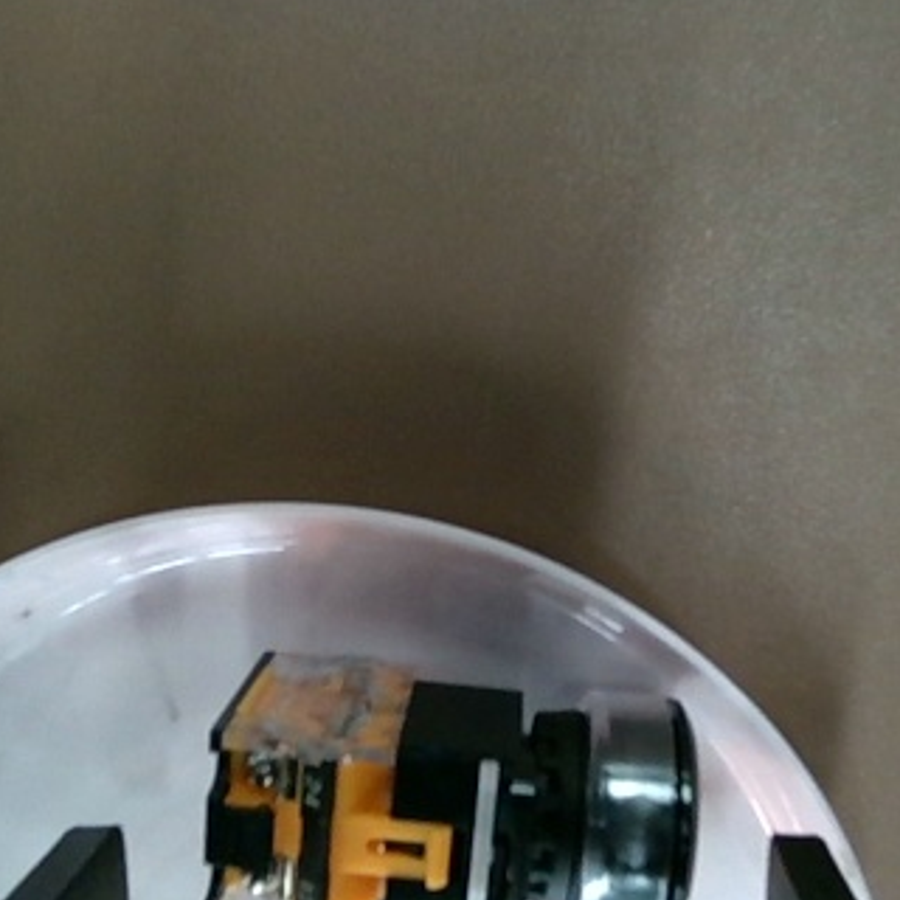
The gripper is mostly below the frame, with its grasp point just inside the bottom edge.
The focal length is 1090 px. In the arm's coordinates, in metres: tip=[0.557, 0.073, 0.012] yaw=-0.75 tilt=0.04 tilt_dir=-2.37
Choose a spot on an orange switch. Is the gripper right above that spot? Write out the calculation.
Orange switch: pixel (440, 814)
Going straight down, the gripper lands at: (458, 862)
Offset right in the picture ≈ 0.000 m
Offset up in the picture ≈ 0.019 m
Picture right, in the arm's axes = (cos(yaw), sin(yaw)) = (cos(-0.75), sin(-0.75)) = (0.732, -0.682)
Picture up, in the arm's axes = (-sin(yaw), cos(yaw)) = (0.682, 0.732)
Move = offset right × picture right + offset up × picture up = 0.000 × (0.732, -0.682) + 0.019 × (0.682, 0.732) = (0.013, 0.014) m
New position = tip + move = (0.557, 0.073) + (0.013, 0.014) = (0.570, 0.087) m
Distance to move = √(0.013² + 0.014²) = 0.019 m
Lined up (within 0.02 m)? 0.019 < 0.02, so yes
